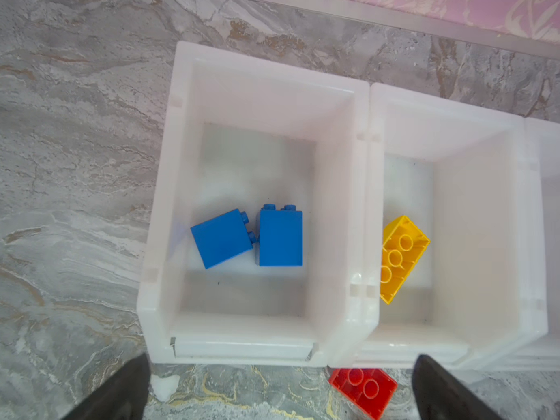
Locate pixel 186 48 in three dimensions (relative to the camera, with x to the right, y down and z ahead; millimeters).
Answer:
(-54, -87, 159)

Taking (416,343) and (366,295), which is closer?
(366,295)

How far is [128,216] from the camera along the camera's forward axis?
0.21 meters

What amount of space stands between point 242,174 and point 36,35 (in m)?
0.19

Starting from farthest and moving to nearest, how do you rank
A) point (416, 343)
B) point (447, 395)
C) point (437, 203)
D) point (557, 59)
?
point (557, 59) → point (437, 203) → point (416, 343) → point (447, 395)

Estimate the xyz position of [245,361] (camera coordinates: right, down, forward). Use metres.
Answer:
(-0.023, 0.097, 0.186)

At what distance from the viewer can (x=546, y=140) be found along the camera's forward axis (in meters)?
0.20

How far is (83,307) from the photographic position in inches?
7.89

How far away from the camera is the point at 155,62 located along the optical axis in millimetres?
235

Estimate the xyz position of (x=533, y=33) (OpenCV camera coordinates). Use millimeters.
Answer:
(308, -201, 333)

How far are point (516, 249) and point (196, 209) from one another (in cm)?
23.3

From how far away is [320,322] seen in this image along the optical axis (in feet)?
0.61

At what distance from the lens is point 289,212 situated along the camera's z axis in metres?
0.20

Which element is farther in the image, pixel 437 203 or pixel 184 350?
pixel 437 203

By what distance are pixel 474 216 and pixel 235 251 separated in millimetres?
190

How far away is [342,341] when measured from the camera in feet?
0.57

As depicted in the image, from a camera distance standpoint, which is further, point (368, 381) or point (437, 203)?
point (437, 203)

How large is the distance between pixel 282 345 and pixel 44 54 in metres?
0.28

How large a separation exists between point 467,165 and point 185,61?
0.741 feet

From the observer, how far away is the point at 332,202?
19.2cm

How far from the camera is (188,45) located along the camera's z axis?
160 millimetres

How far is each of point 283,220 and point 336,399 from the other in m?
0.15

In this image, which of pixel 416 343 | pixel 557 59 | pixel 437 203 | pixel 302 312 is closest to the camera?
pixel 416 343
